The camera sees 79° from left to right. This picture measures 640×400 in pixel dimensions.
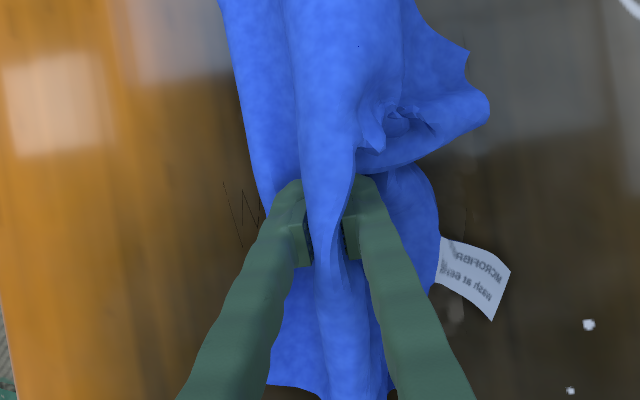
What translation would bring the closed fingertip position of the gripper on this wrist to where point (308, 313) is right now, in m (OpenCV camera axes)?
(-0.009, 0.051, 0.007)

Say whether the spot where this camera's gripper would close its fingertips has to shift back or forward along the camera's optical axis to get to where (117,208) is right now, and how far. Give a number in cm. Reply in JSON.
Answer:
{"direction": "forward", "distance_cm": 2.2}

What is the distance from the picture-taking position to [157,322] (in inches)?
7.67

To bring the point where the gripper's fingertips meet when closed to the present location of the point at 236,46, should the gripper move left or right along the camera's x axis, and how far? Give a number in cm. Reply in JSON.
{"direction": "left", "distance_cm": 3.9}

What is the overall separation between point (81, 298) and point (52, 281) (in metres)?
0.018

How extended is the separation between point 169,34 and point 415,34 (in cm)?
11.7

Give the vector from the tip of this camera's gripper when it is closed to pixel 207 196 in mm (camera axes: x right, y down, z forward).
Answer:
(-58, -3, 17)

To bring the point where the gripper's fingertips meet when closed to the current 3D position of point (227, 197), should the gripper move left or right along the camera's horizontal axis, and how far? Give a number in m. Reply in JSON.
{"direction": "left", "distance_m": 0.048}

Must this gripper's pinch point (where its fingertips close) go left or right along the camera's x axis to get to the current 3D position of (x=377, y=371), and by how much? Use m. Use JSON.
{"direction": "right", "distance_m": 0.020}

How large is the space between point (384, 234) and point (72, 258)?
16.6 cm

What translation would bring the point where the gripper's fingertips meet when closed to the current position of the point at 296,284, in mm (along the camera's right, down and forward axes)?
(-14, 36, 2)

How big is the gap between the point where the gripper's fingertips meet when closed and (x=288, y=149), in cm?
3.0

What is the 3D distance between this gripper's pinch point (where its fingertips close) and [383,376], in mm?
83

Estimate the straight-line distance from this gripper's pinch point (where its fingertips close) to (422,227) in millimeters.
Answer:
44

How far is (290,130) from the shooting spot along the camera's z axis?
172mm

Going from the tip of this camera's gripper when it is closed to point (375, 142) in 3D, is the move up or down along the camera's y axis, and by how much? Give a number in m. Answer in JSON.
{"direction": "up", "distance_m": 0.021}

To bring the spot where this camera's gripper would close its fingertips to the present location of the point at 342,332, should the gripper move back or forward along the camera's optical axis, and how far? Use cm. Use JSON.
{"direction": "back", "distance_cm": 3.3}

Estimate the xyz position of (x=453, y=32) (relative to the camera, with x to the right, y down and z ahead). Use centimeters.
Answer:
(6.1, -7.6, 17.8)

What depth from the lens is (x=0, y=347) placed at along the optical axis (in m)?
1.042

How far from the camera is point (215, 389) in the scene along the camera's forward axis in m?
0.076
